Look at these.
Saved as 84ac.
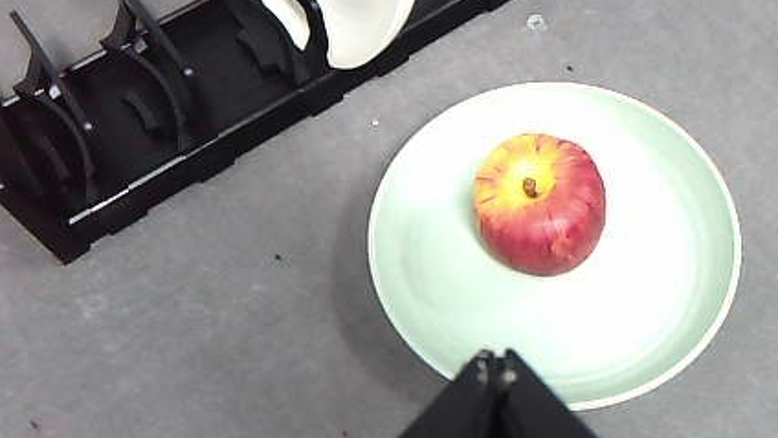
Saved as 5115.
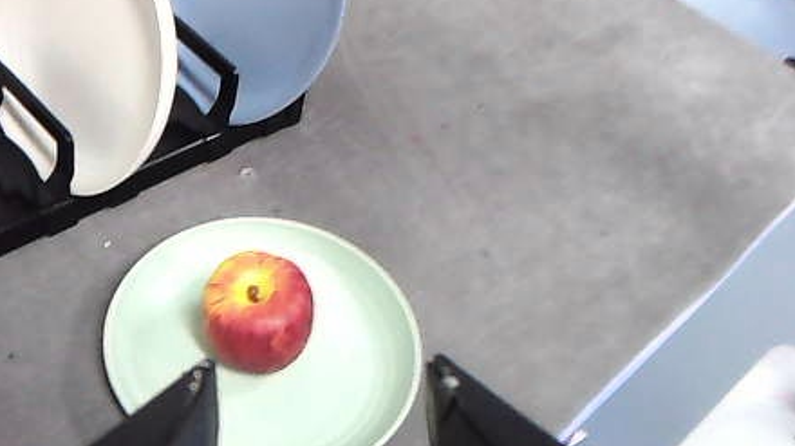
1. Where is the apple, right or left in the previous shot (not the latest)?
right
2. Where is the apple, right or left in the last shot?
left
